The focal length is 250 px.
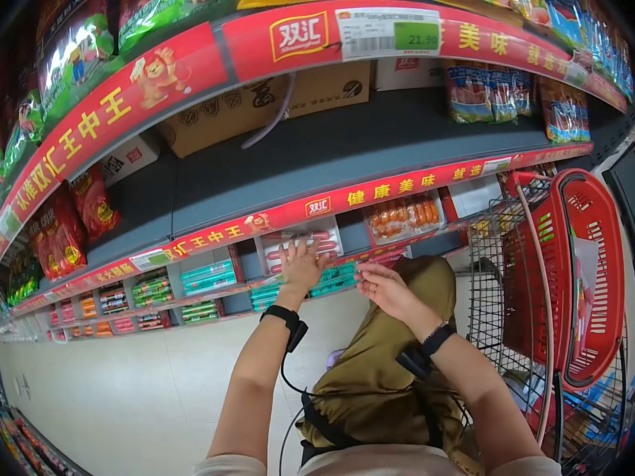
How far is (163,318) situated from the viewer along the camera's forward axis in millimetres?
799

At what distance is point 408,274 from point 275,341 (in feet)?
1.01

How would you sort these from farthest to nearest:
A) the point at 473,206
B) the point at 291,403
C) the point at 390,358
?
the point at 291,403
the point at 473,206
the point at 390,358

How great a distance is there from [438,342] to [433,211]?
33.4 centimetres

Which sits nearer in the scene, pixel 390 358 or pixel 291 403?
pixel 390 358

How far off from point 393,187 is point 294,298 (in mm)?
262

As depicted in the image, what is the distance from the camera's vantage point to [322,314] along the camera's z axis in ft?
3.17

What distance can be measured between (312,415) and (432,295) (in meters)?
0.35

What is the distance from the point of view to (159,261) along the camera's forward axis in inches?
13.59

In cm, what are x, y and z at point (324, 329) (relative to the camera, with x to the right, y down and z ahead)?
(2.9, 38.0, 96.8)

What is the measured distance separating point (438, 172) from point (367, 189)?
121mm

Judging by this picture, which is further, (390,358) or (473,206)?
(473,206)

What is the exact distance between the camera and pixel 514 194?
14.76 inches

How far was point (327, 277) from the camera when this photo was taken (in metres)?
0.82

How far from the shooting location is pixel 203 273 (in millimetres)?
601

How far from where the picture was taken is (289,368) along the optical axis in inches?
35.49

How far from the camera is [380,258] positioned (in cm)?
83.4

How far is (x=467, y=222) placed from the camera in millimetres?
626

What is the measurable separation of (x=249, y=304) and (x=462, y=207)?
30.20 inches

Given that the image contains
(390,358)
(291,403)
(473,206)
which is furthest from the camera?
(291,403)

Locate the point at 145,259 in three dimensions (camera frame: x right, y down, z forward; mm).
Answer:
(-284, 35, 332)

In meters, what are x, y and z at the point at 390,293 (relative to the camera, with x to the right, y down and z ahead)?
(0.131, 0.100, 0.421)
